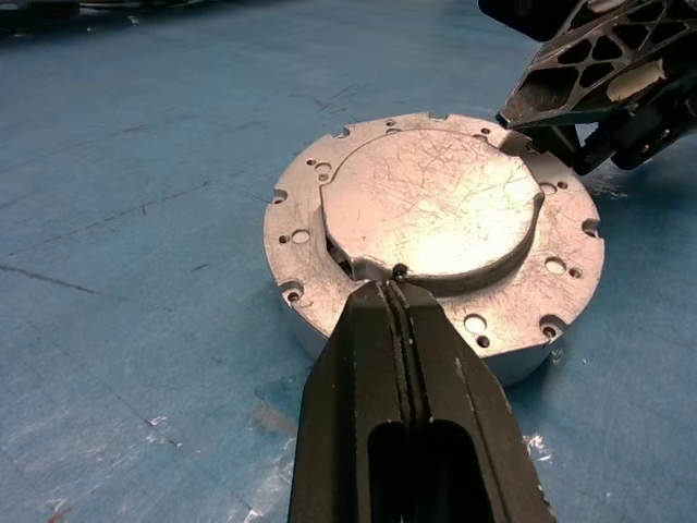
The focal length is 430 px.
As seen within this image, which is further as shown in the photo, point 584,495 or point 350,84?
point 350,84

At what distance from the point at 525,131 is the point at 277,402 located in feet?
0.383

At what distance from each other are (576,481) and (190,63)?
410 mm

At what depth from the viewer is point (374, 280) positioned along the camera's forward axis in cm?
10.3

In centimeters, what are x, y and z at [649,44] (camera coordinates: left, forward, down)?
(-8.8, 12.1, -6.5)

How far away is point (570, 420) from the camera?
116 millimetres

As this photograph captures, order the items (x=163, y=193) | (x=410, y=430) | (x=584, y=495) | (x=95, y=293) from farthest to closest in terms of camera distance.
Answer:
(x=163, y=193) → (x=95, y=293) → (x=584, y=495) → (x=410, y=430)

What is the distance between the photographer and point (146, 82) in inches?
13.11

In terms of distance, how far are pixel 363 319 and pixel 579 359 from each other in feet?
0.295

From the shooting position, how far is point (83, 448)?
0.107 meters

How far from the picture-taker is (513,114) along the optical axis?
0.138m

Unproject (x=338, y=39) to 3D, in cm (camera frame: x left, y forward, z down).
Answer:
(0.9, 46.0, -24.9)

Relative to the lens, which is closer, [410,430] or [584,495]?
[410,430]

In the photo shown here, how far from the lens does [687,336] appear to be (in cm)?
13.9

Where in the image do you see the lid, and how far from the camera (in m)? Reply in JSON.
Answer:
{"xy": [430, 208], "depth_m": 0.119}

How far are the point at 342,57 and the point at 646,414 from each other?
382mm

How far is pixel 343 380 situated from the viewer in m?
0.067

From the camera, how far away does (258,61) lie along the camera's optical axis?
1.261 ft
